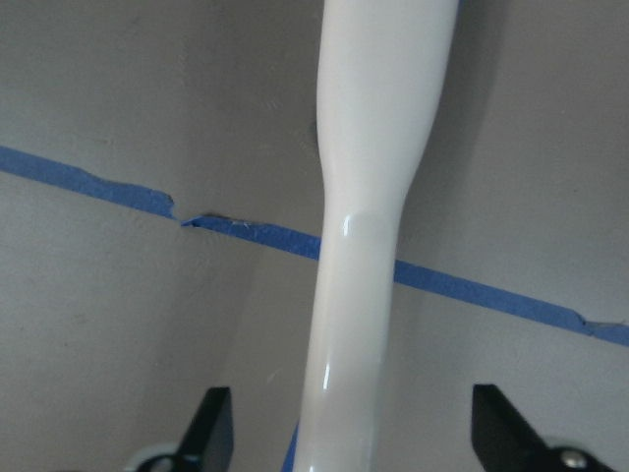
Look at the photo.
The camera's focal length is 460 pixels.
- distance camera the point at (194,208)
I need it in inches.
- About 7.5 inches.
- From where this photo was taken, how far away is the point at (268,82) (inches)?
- About 7.1 inches.
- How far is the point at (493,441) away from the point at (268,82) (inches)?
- About 5.8 inches.
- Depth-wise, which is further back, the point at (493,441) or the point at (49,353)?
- The point at (49,353).
